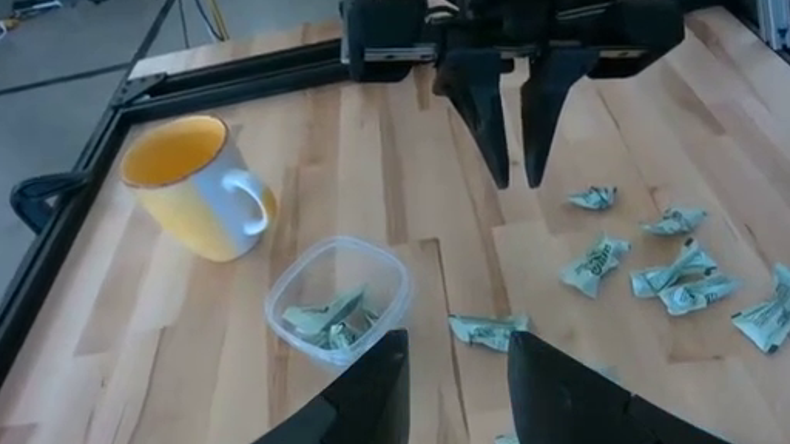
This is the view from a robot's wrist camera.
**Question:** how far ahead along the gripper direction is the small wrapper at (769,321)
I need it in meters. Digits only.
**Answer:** 0.184

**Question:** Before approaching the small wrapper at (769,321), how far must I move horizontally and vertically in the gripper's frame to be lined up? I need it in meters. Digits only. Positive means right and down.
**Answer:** (0.211, 0.084)

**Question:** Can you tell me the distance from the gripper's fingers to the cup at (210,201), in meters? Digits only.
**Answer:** 0.316

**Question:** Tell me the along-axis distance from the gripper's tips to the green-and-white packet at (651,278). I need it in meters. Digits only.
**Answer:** 0.224

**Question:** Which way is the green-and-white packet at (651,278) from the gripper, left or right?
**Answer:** right

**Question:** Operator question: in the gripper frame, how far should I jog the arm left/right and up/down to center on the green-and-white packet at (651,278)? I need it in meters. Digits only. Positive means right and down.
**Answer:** (0.152, 0.070)

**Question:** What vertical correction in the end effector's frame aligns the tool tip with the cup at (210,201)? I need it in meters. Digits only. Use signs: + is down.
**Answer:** 0.027

